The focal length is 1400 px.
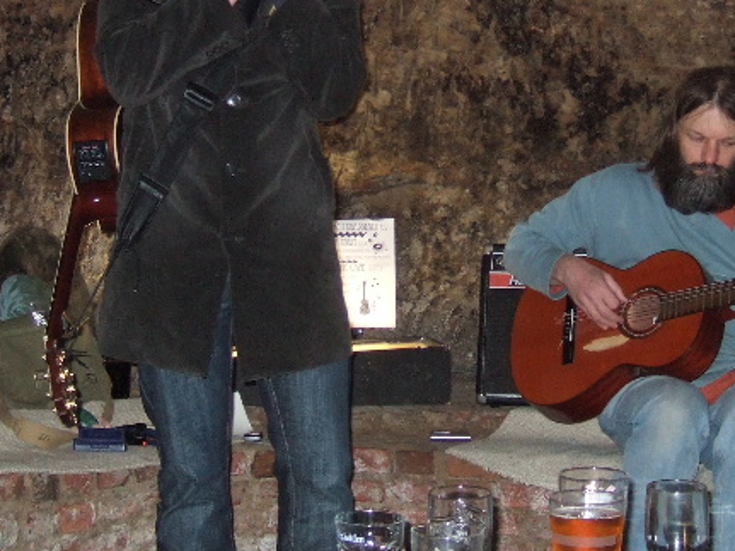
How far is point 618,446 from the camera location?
3532 mm

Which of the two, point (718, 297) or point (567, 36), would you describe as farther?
point (567, 36)

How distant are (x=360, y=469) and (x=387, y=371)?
51cm

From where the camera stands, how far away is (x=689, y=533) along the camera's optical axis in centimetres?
182

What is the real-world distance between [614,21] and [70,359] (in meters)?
2.32

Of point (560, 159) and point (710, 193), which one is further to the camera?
point (560, 159)

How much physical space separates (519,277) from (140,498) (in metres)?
1.25

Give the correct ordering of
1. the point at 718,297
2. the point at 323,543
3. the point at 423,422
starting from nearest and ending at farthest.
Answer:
the point at 323,543
the point at 718,297
the point at 423,422

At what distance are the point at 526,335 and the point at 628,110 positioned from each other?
171 cm

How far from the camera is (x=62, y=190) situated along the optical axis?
195 inches

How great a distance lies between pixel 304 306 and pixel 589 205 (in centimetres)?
131

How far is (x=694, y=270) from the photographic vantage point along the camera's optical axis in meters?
3.28

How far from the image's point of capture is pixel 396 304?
5262mm

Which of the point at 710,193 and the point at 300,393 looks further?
the point at 710,193

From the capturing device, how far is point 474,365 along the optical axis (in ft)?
17.3

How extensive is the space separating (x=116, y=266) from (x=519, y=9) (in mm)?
3129

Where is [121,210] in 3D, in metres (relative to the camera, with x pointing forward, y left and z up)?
(2.32, 0.41, 0.11)

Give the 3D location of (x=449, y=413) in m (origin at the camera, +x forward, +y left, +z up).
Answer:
(4.44, -0.26, -0.43)

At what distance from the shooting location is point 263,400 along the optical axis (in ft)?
8.02

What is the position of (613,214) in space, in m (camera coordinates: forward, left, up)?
(3.42, -0.60, 0.15)

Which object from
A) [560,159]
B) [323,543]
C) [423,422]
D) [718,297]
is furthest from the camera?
[560,159]

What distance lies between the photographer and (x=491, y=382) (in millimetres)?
4470

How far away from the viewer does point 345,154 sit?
5245mm
